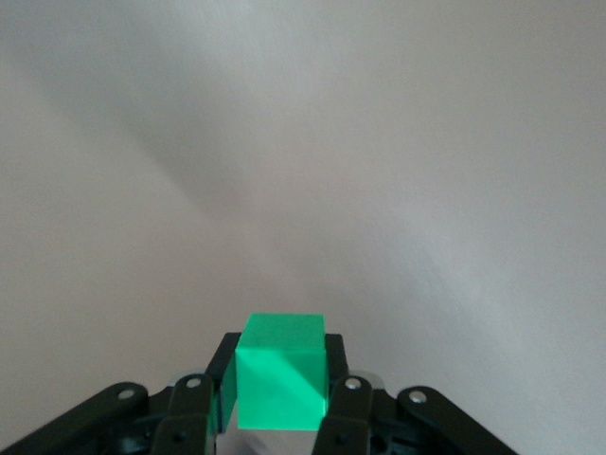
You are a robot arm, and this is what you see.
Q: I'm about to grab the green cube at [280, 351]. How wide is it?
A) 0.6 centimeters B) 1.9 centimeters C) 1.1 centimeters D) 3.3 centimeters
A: D
